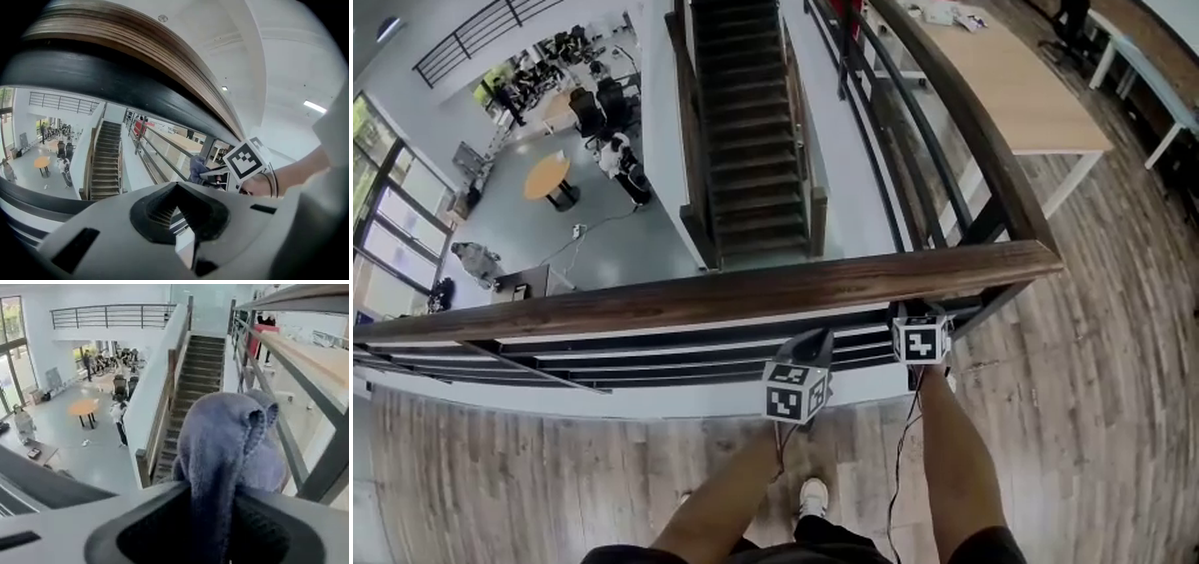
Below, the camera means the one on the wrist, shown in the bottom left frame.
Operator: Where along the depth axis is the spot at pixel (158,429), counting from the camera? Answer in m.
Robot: The depth is 4.159 meters.
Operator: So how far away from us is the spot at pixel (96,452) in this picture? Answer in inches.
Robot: It's about 199.4 inches away.
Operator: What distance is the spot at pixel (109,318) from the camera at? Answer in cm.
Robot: Looks like 602.9 centimeters.
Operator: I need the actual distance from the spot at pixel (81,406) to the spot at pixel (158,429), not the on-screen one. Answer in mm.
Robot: About 2988 millimeters apart.
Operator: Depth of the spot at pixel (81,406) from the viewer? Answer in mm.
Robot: It's about 5464 millimeters away.
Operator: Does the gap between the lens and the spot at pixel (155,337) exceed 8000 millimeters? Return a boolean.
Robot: false
